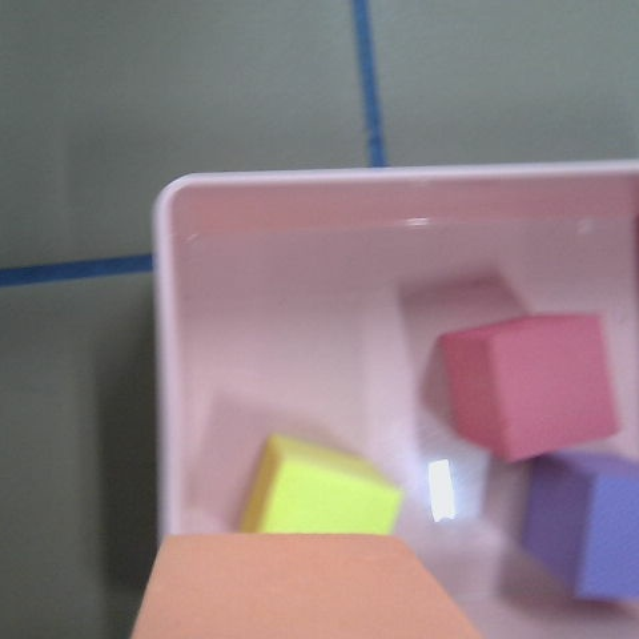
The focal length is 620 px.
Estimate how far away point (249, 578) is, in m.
0.143
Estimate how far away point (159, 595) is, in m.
0.134
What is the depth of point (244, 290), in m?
0.356
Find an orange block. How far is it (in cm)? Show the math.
Pixel: (232, 586)
Edges: (148, 586), (439, 586)
Span in the image = 439 - 148 = 291 px
Actual span ≈ 6.6 cm
Distance from the camera = focal length · actual span / span in the image = 620 · 6.6 / 291 = 14.1 cm
